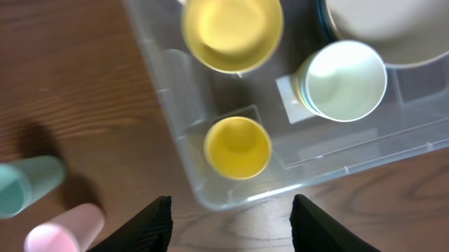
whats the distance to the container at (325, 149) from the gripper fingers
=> ~30.4 centimeters
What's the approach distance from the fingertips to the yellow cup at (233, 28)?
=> ~26.8 centimeters
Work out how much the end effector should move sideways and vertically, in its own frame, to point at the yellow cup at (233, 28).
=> 1.0 centimeters right / 5.6 centimeters up
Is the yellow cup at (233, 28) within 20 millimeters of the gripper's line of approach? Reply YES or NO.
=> NO
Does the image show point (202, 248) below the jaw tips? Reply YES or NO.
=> YES
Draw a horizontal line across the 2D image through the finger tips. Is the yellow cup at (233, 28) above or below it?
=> above
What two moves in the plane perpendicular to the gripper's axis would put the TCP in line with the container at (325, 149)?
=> 15.5 centimeters right / 11.7 centimeters down
